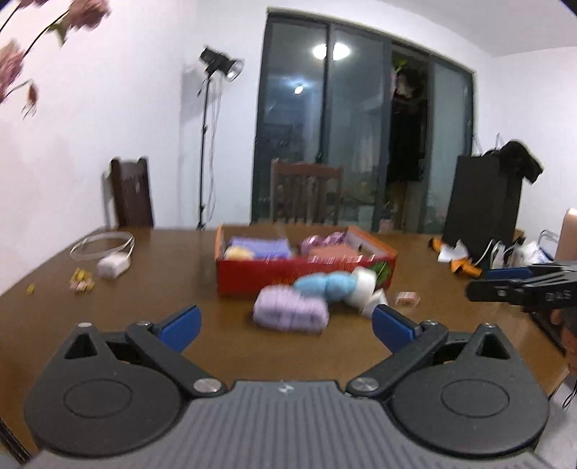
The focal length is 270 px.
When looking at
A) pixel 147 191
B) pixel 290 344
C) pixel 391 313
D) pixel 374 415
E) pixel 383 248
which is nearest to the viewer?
pixel 374 415

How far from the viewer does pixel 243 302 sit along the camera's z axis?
42.3 centimetres

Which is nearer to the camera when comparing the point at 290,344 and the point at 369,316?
the point at 290,344

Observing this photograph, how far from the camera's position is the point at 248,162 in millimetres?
2025

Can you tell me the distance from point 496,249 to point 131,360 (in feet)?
2.463

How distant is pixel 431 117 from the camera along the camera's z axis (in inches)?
87.29

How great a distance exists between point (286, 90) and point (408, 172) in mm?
1701

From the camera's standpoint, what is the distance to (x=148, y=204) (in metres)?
1.134

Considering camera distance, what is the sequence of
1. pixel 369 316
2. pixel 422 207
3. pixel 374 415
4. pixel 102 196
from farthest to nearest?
1. pixel 422 207
2. pixel 102 196
3. pixel 369 316
4. pixel 374 415

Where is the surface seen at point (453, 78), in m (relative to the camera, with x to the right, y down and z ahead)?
(1.790, -1.759, 2.105)

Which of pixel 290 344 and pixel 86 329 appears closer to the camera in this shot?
pixel 86 329

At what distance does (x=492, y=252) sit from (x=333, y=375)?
1.899 feet

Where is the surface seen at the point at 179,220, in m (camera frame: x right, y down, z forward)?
(-0.869, -0.164, 2.050)

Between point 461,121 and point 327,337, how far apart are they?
3024 millimetres

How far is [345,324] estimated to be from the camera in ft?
1.251

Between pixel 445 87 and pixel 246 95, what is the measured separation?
206.1cm

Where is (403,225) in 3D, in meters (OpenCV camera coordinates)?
(1.402, -0.190, 3.052)

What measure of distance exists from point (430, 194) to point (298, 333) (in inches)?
105.09

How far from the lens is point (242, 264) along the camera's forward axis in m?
0.415

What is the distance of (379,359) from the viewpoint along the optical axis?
0.303 m

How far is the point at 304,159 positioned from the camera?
2233 mm

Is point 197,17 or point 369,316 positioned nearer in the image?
point 369,316

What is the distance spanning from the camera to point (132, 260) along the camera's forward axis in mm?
539
